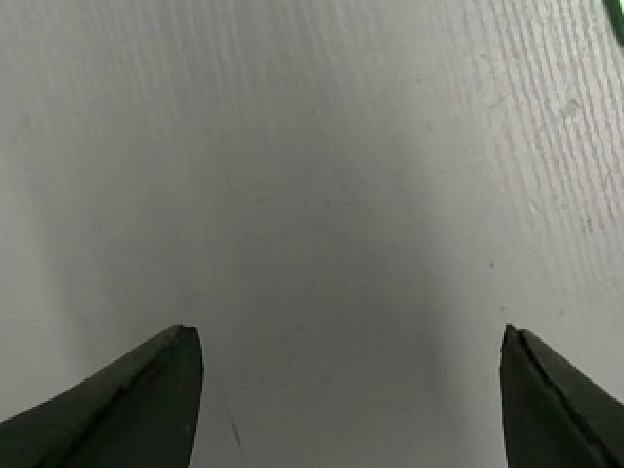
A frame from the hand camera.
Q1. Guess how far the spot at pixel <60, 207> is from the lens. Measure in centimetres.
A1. Looks like 26.0cm.

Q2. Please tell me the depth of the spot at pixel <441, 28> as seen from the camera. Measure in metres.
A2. Close to 0.234m.

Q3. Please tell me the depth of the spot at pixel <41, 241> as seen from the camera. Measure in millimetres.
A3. That's 263mm.

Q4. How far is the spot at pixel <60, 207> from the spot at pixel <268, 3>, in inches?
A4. 3.5in or so.

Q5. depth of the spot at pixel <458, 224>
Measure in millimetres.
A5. I'd say 243mm.

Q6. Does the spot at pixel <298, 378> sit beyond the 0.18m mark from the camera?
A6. yes

